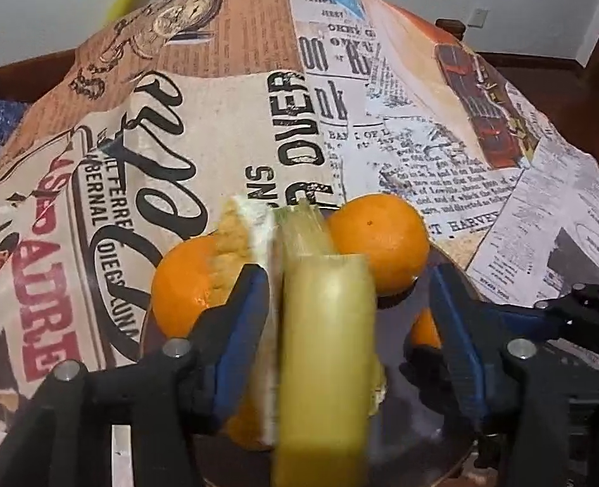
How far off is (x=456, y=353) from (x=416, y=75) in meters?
0.424

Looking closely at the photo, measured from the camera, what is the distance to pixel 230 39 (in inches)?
15.29

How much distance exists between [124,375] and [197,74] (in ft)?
1.147

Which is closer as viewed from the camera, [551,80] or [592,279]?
[592,279]

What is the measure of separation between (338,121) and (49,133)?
0.330m

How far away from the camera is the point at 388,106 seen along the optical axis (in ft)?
1.259

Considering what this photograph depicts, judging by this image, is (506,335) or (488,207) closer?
(506,335)

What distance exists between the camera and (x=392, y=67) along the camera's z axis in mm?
425

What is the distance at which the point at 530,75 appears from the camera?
1.617 metres

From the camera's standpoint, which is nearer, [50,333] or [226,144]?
[50,333]

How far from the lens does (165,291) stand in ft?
0.591

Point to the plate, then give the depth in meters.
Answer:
(414, 419), 0.183 meters

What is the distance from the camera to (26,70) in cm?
58.4

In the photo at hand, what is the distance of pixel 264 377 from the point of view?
0.144 m

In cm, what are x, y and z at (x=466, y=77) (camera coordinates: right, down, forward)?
(21.8, -21.3, 44.1)

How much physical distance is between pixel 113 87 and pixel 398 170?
0.334 metres

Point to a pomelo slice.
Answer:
(249,235)

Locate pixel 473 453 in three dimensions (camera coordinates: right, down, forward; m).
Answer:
(0.087, 0.118, 0.173)

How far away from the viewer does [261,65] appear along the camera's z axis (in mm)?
373
